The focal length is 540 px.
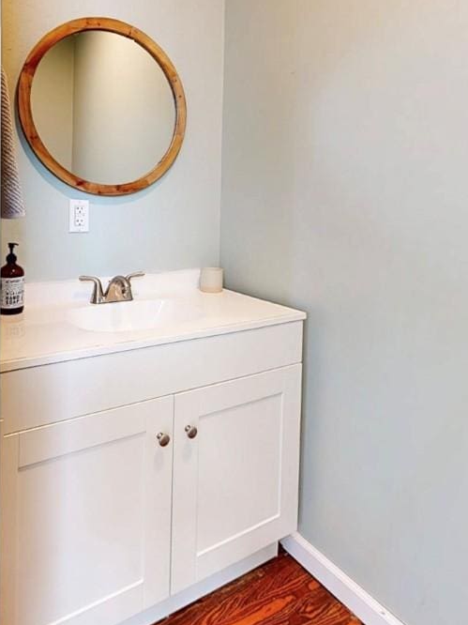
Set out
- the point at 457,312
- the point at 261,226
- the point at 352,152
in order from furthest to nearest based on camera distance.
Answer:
the point at 261,226, the point at 352,152, the point at 457,312

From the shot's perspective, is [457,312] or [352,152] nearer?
[457,312]

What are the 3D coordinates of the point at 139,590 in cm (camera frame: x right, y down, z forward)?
(-26, 76, 143)

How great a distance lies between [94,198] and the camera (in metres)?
1.80

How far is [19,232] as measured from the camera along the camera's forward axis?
65.2 inches

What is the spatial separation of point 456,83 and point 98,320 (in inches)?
47.7

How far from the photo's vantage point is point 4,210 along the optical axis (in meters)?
1.41

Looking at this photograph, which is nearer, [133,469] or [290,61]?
[133,469]

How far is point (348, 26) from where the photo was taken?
154 cm

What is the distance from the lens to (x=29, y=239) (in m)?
1.68

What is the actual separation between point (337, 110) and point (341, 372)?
2.57ft

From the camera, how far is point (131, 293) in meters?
1.86

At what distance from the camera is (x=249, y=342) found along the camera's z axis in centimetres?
159

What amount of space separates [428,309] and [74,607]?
1.17 m

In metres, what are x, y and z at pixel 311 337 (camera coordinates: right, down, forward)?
(0.25, 0.08, 1.75)

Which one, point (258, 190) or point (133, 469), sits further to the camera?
point (258, 190)

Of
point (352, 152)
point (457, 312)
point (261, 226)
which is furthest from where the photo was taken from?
point (261, 226)

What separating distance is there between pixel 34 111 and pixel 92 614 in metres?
1.43

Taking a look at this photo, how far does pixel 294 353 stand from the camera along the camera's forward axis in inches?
67.5

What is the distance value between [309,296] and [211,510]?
73 cm

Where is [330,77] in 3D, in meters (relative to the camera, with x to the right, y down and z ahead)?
(0.29, -0.70, 1.61)

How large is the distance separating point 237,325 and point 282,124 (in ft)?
2.40

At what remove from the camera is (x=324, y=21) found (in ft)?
5.34
